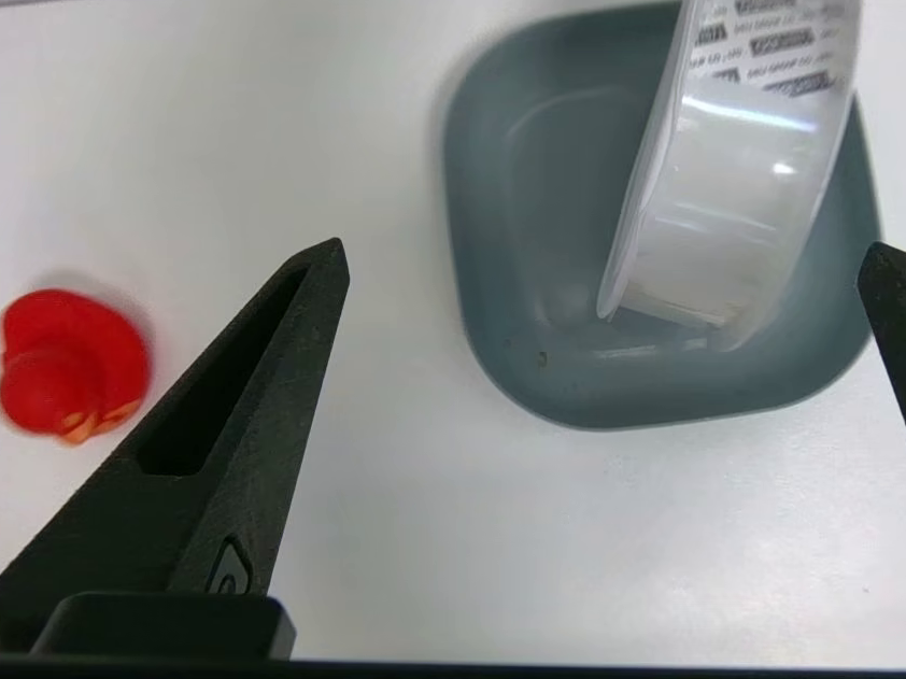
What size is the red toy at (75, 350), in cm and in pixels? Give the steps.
Actual span ≈ 4.9 cm
Endpoints: (69, 442), (79, 295)
Apparent span = √((79 - 69)² + (442 - 295)²) = 147 px
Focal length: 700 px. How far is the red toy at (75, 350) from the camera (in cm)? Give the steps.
Distance from the camera = focal length × actual span / apparent span = 700 × 4.9 / 147 = 23.3 cm
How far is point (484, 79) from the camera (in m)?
0.245
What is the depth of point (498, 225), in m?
0.250
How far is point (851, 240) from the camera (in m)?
0.247
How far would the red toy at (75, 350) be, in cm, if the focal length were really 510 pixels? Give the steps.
Distance from the camera = focal length × actual span / apparent span = 510 × 4.9 / 147 = 17.0 cm
